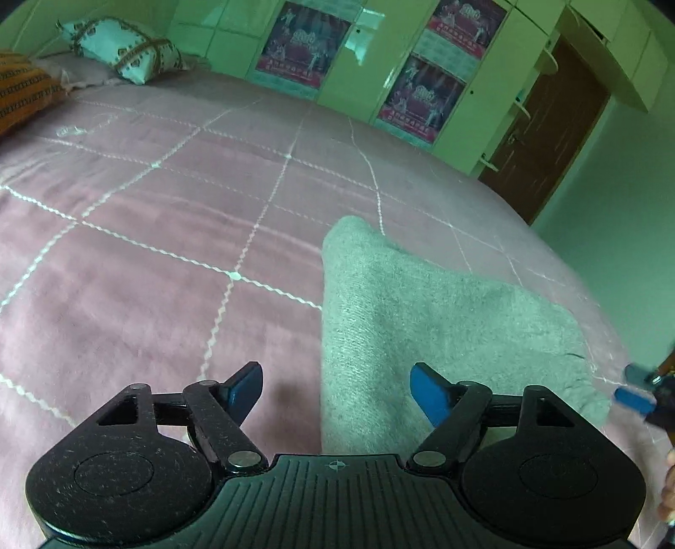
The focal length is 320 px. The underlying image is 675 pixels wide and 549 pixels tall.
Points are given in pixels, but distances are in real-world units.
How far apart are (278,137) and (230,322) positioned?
1.420ft

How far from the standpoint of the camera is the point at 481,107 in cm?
160.1

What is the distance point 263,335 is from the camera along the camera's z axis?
20.6cm

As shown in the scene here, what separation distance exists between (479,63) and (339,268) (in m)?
1.970

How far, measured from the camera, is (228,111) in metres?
0.539

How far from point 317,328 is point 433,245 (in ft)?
0.880

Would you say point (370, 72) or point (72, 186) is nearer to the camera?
point (72, 186)

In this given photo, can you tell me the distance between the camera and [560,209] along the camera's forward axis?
2429mm

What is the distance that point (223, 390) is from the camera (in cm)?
9.9

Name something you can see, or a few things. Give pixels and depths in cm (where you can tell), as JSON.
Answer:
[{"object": "striped orange pillow", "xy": [21, 93]}, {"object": "pink quilted bed", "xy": [169, 237], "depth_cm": 23.4}, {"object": "folded grey pants", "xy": [422, 321]}, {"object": "patterned white cushion", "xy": [122, 51]}]

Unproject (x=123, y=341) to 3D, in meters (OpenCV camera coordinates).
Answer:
(-0.124, 0.031, 0.153)

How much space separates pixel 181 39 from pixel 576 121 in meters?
3.138

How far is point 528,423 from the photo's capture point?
6.8cm

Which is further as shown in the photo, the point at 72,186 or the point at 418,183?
the point at 418,183

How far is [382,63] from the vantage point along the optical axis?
1.435 metres

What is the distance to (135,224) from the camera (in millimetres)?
226

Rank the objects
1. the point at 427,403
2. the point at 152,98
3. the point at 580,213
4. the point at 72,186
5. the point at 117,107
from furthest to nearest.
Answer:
the point at 580,213 > the point at 152,98 > the point at 117,107 > the point at 72,186 > the point at 427,403

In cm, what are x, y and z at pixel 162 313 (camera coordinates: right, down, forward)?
(-11.1, 1.6, 18.1)
